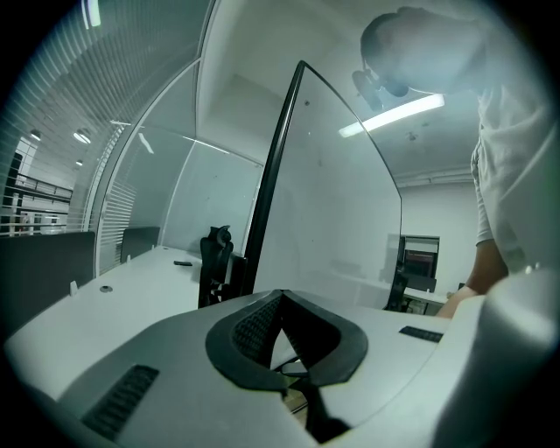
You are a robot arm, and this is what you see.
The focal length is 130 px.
viewer distance to point (x=244, y=223) (centimeters) = 204.9
extra depth of the black office chair at (x=214, y=262) over point (x=329, y=118) (centimeters) = 84.3
depth at point (x=255, y=234) (centimeters) = 18.4
